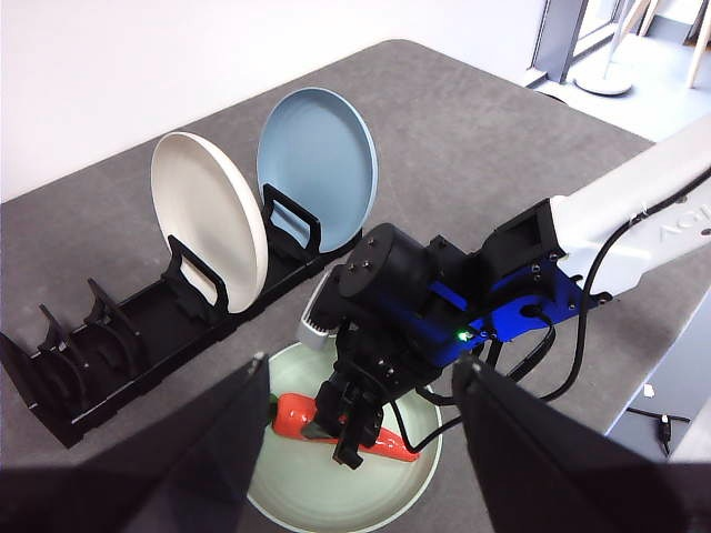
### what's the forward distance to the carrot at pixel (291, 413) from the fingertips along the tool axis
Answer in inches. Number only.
11.5

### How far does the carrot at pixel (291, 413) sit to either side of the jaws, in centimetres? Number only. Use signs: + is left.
6.9

